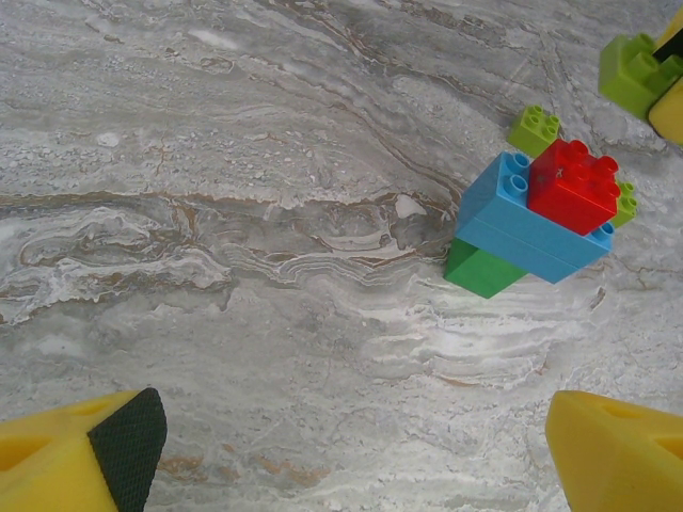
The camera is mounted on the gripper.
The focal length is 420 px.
[request] If the two objects were slid sideways until they lined up along the camera's line of sight, which would be blocked from view, the lime brick located at (535, 130) or the blue block located at (482, 235)?
[reply] the lime brick
[request] If I push the blue block located at (482, 235) from its left side, will it move toward the centre or away from the centre of the photo?
[reply] away from the centre
[request] Looking from the bottom of the picture upward, is the lime brick located at (535, 130) seen later than the green brick located at (477, 271)?
[reply] yes
